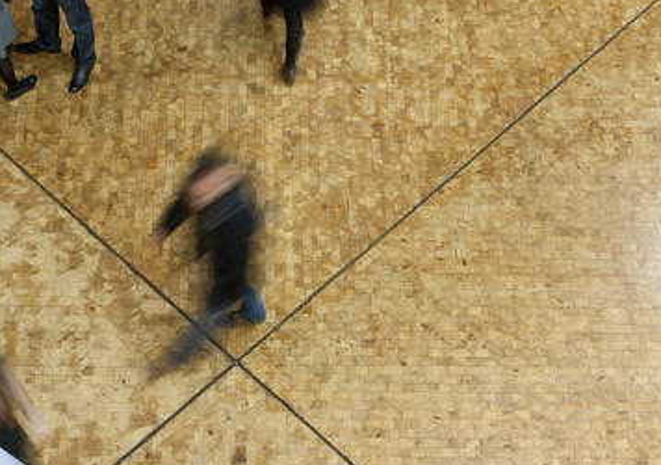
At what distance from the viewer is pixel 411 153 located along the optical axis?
6.43m

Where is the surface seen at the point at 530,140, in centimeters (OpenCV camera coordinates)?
(113, -52, 654)

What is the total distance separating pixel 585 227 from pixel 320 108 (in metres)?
1.63

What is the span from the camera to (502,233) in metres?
6.15

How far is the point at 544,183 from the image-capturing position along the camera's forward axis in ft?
20.9

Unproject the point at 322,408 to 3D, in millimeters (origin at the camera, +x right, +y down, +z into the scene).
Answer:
(-41, 865, 5488)

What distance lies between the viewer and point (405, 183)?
248 inches

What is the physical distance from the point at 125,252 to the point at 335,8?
216cm

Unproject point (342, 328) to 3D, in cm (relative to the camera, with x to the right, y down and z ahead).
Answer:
(6, 49, 575)

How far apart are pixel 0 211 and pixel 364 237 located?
1988mm

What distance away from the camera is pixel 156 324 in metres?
5.68

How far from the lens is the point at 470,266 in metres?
6.02

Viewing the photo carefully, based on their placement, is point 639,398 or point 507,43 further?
point 507,43

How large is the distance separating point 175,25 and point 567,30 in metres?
2.38

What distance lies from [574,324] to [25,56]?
11.6 feet

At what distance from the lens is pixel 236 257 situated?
5168mm

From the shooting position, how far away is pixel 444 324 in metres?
5.81

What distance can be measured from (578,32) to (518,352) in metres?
2.29

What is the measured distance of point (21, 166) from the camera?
6.20 m
